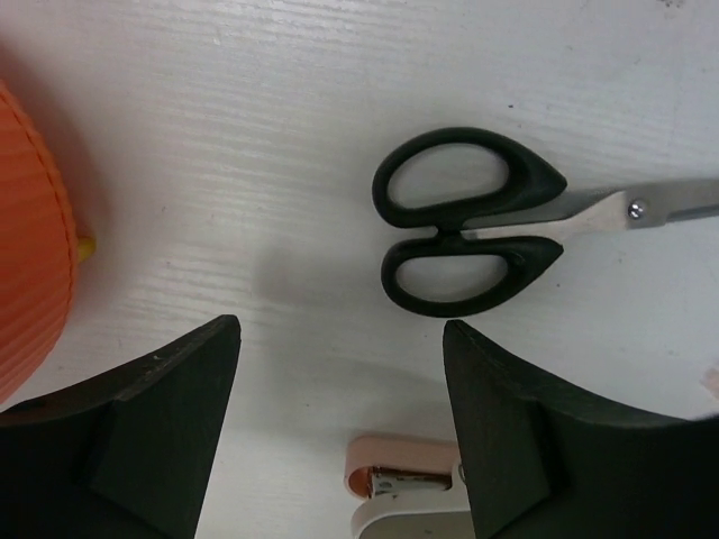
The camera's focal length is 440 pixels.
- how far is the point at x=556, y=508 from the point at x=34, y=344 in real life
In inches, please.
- about 5.5 in
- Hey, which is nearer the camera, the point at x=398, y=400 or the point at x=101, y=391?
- the point at x=101, y=391
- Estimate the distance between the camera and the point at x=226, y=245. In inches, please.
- about 6.1 in
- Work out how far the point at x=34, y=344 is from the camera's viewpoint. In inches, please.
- about 5.0 in
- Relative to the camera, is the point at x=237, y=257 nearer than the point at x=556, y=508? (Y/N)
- N
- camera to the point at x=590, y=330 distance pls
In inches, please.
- about 6.5 in
